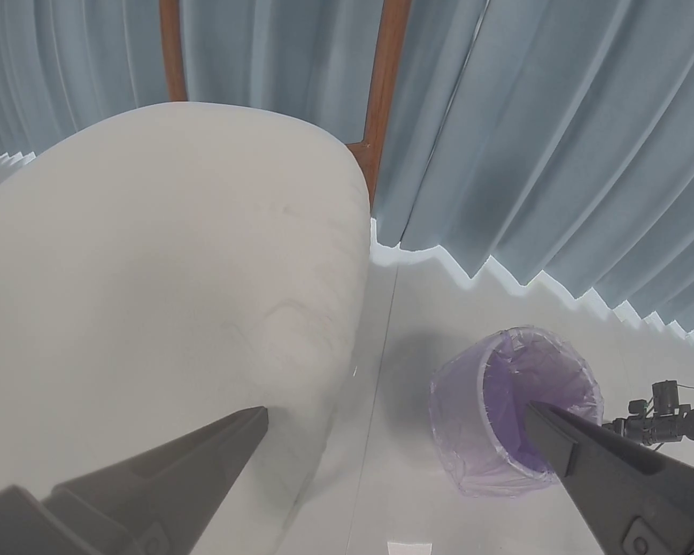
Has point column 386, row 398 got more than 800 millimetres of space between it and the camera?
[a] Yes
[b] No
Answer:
[b]
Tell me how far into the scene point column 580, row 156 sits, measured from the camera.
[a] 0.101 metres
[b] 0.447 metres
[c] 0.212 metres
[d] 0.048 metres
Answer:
[b]
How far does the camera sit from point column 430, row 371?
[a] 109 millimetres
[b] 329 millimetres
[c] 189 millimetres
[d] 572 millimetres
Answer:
[d]
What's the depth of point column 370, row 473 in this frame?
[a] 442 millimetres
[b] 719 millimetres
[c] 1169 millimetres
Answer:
[a]
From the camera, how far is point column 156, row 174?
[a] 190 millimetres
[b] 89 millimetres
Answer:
[a]
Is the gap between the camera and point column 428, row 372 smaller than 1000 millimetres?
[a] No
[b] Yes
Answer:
[b]
